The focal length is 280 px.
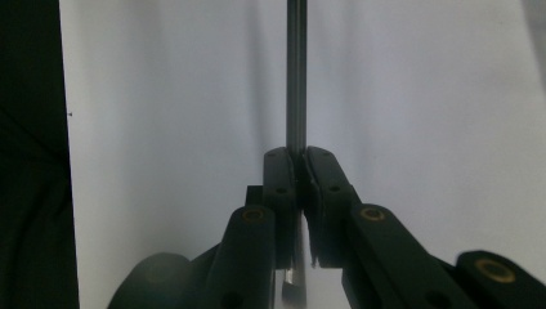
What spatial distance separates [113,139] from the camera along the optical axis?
167 millimetres

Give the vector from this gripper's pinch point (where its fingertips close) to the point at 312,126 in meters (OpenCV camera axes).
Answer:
(0.015, -0.023, 0.055)

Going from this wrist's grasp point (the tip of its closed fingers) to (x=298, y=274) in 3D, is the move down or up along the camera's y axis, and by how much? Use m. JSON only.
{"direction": "down", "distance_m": 0.032}

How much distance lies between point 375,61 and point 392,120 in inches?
1.47

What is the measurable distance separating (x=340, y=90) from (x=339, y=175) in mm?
99

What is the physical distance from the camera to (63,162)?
1.023 feet

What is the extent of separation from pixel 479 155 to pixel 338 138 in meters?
0.09

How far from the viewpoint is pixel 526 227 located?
0.533ft

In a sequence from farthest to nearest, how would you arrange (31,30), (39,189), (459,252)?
(39,189) → (31,30) → (459,252)

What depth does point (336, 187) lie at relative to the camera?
0.08 meters

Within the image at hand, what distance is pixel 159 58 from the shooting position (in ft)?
0.56

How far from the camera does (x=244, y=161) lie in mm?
166

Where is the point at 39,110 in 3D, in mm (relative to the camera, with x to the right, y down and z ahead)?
(-238, -45, 284)

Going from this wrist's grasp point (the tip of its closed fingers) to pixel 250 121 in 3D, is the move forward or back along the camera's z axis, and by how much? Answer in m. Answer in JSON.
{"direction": "forward", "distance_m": 0.055}

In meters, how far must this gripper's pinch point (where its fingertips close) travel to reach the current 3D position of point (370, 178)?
0.07

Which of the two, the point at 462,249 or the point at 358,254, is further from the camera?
the point at 462,249

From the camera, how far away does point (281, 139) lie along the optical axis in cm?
16.7

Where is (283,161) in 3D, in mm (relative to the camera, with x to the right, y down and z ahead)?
(4, 3, 93)

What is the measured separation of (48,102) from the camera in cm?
28.2

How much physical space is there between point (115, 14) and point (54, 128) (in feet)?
0.61

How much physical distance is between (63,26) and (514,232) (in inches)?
11.69

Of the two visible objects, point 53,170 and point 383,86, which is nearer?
point 383,86

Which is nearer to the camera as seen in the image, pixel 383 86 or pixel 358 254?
pixel 358 254

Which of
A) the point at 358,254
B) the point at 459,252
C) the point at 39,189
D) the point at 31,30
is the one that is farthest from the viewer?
the point at 39,189

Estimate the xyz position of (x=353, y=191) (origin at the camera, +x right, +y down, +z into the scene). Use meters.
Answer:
(0.023, 0.010, 0.079)

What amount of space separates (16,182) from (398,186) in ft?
1.19

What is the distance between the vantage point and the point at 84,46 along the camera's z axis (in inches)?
6.69
